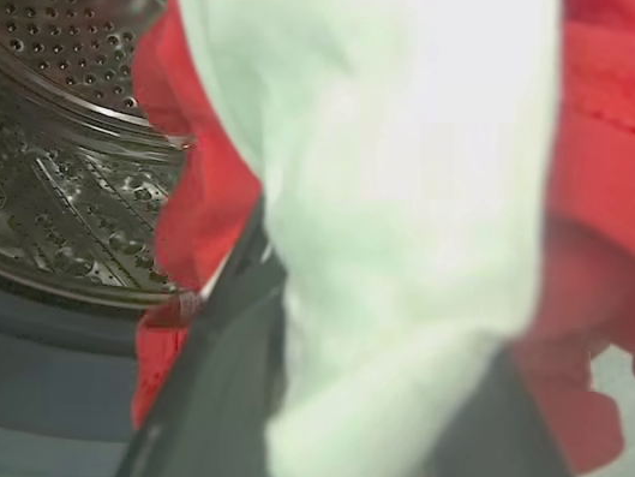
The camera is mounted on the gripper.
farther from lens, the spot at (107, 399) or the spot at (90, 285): spot at (90, 285)
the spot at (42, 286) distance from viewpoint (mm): 295
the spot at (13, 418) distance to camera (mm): 250
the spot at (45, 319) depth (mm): 278
